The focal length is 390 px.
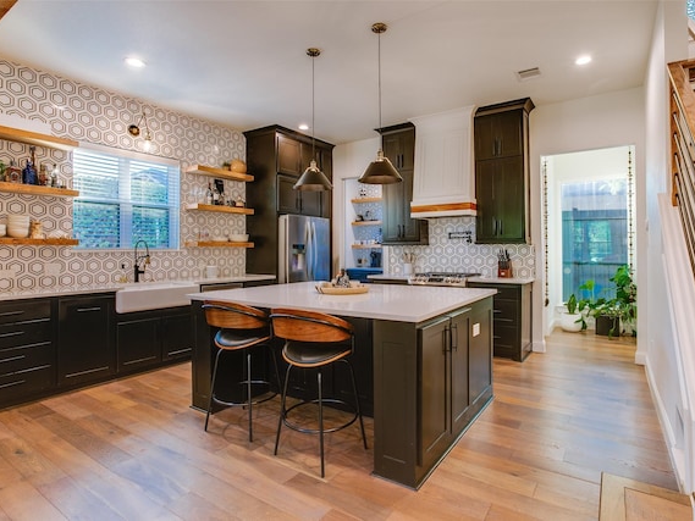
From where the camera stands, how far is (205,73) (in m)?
3.94

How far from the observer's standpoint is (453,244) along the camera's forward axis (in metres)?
5.44

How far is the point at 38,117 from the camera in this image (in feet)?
12.7

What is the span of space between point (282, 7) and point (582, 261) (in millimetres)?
5844

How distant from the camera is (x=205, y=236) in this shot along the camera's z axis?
17.5 ft

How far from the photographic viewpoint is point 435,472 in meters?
2.16

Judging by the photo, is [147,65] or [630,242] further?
[630,242]

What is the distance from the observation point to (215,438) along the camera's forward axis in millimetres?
2634

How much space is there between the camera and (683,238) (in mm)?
2105

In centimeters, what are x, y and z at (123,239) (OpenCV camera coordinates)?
(-257, -24, 459)

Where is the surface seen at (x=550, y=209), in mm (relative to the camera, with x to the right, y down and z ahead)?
(3271, -826, 6129)

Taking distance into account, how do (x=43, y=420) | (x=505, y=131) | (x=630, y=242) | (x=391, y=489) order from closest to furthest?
(x=391, y=489)
(x=43, y=420)
(x=505, y=131)
(x=630, y=242)

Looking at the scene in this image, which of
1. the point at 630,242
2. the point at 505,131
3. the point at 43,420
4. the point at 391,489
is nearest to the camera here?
the point at 391,489

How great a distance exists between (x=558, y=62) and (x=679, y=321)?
2.91 m

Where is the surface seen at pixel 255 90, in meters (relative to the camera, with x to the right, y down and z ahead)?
(-1.01, -1.88, 4.36)

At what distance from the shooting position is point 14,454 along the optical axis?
8.23 ft

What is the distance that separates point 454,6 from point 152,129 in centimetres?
371

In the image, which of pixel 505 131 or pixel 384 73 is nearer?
pixel 384 73

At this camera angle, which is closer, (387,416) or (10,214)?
(387,416)

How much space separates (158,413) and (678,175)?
13.0ft

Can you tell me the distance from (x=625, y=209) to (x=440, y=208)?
3.29m

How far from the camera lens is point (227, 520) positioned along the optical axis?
1.82m

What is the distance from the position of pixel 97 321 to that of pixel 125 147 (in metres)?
2.00
